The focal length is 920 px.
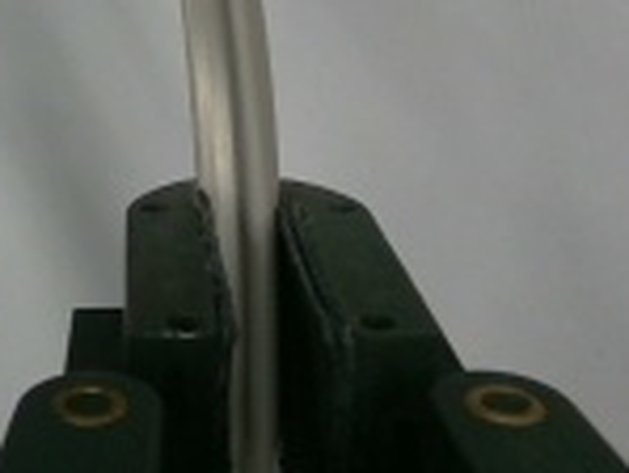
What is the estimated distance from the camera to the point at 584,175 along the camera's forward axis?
0.612 feet

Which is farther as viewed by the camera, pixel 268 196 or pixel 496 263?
pixel 496 263

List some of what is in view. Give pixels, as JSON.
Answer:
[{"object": "bar", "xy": [234, 331]}]

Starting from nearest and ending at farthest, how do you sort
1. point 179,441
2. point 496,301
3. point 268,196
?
1. point 179,441
2. point 268,196
3. point 496,301

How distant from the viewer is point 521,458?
0.213 ft

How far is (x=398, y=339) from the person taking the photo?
7.6 centimetres

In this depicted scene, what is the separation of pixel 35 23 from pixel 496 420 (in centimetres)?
15.2

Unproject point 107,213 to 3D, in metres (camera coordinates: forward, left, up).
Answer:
(0.178, 0.041, 0.005)

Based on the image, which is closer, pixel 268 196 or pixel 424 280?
pixel 268 196

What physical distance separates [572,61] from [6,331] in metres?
0.124

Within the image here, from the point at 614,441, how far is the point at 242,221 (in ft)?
0.336

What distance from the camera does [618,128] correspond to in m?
0.190

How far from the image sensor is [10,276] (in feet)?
0.567

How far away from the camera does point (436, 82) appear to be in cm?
19.0

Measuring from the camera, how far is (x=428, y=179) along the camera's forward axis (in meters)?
0.184

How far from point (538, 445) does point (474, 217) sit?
4.65 inches

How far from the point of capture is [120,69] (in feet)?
0.613

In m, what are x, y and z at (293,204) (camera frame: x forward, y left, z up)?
(0.098, 0.003, 0.003)
